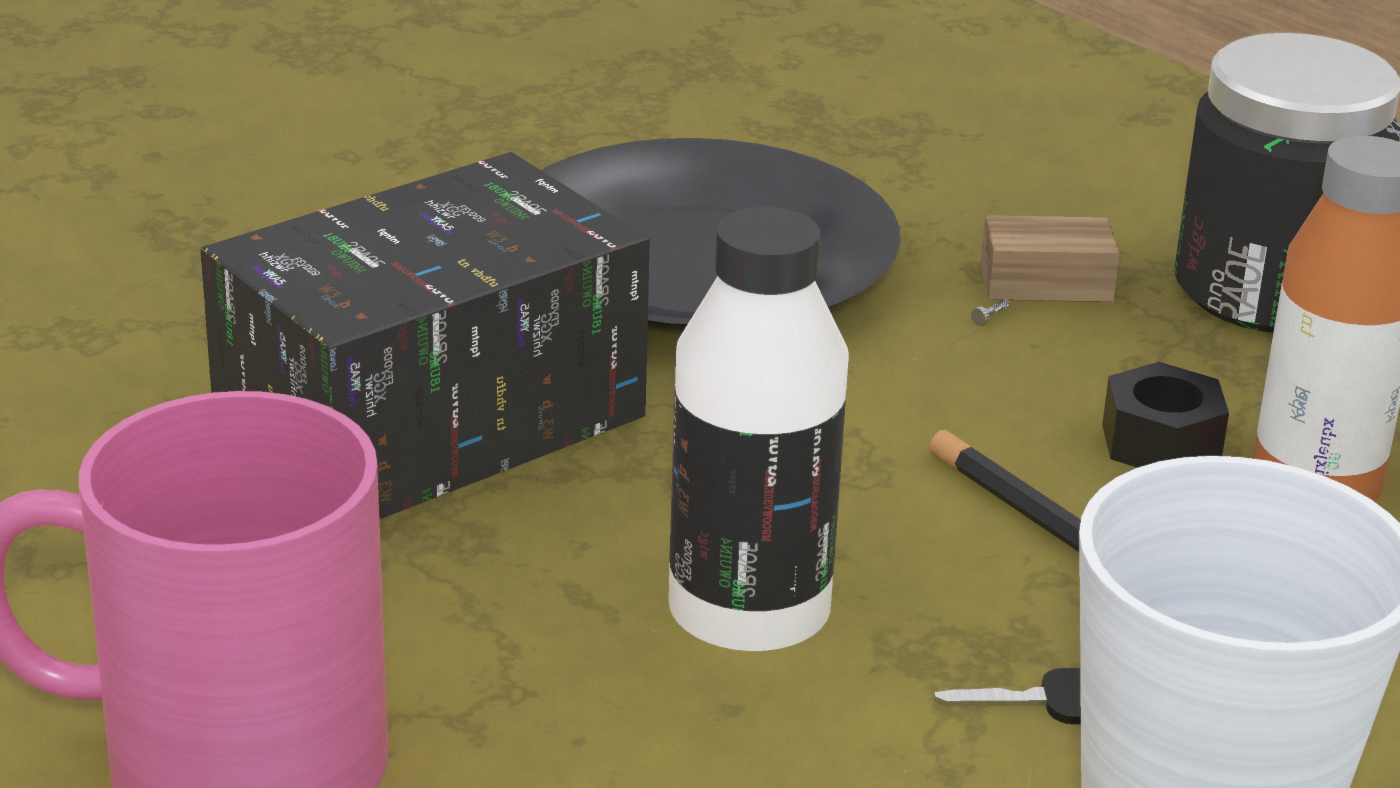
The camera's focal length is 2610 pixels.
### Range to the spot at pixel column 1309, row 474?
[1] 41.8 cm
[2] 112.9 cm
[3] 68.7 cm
3

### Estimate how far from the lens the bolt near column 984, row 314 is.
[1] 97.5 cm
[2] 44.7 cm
1

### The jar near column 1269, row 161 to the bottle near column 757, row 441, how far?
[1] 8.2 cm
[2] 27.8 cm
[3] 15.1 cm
2

